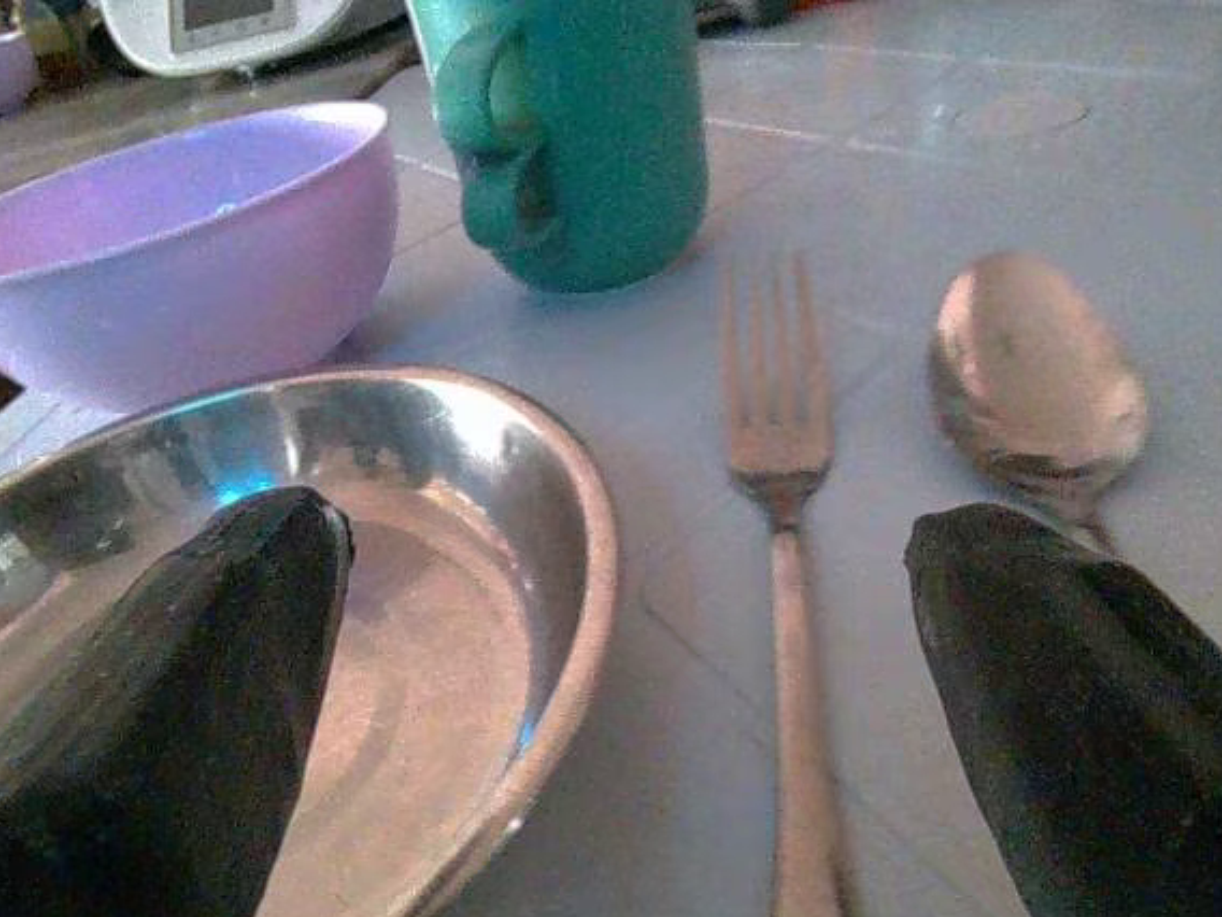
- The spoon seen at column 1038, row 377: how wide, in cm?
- My estimate is 4.8 centimetres.
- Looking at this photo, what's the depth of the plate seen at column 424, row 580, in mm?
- The camera is 174 millimetres from the plate seen at column 424, row 580.
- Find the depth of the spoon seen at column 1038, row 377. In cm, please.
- Maybe 16.8 centimetres.
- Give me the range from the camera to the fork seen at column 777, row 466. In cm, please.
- 18.2 centimetres.
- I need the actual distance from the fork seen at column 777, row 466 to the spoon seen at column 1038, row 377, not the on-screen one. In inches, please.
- ~2.1 inches
